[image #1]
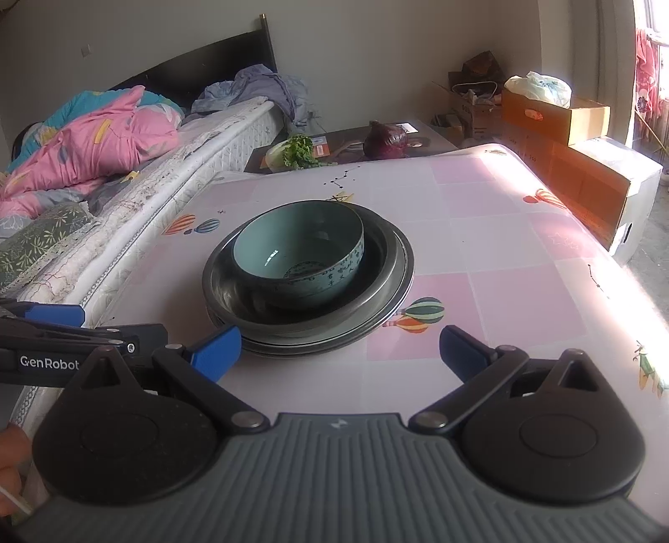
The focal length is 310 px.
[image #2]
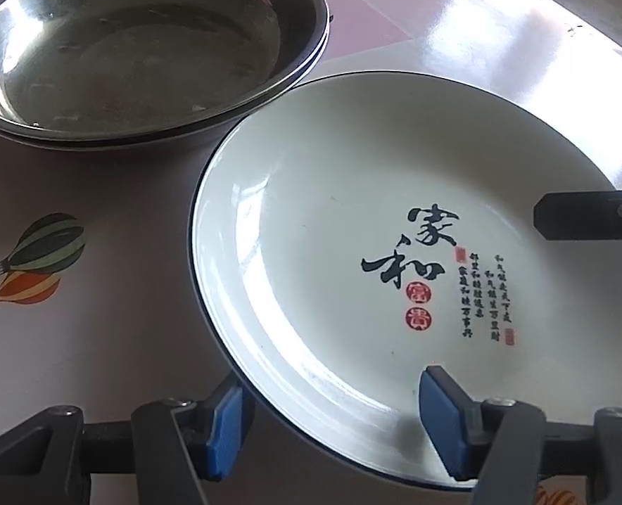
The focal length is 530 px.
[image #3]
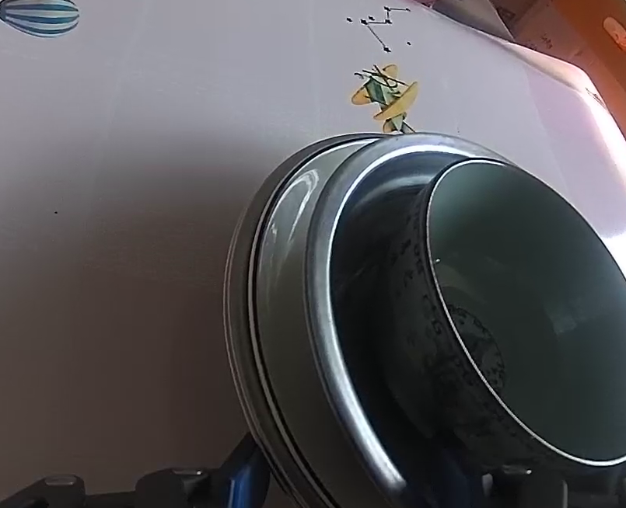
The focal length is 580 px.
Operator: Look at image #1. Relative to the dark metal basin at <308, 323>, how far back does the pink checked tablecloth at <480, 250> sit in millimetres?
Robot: 108
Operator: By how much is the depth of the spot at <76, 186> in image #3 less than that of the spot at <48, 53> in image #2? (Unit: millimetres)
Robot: 54
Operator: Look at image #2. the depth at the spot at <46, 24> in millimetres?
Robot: 264
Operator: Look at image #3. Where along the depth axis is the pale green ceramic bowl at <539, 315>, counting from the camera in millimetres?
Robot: 208
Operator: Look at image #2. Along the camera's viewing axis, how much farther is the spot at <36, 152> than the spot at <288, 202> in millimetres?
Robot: 34
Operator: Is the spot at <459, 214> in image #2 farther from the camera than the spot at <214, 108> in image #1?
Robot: no
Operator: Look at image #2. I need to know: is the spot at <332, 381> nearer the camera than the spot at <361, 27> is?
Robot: yes
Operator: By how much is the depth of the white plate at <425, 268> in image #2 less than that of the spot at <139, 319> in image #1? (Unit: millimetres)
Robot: 121
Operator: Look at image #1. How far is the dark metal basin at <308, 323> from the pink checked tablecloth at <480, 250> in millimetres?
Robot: 212
